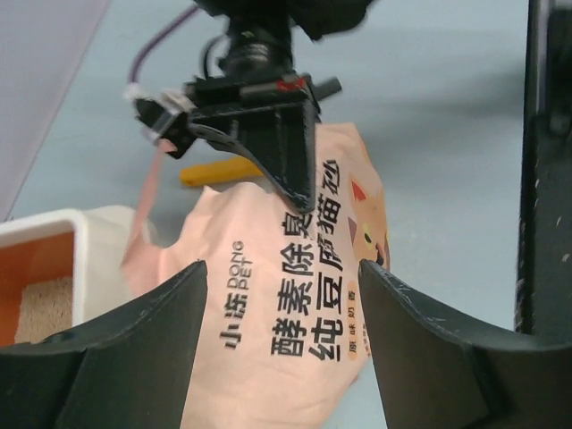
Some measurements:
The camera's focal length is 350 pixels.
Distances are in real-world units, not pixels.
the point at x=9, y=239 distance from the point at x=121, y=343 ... 36.6 centimeters
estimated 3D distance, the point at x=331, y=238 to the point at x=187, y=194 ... 29.5 centimeters
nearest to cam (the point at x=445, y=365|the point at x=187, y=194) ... the point at x=445, y=365
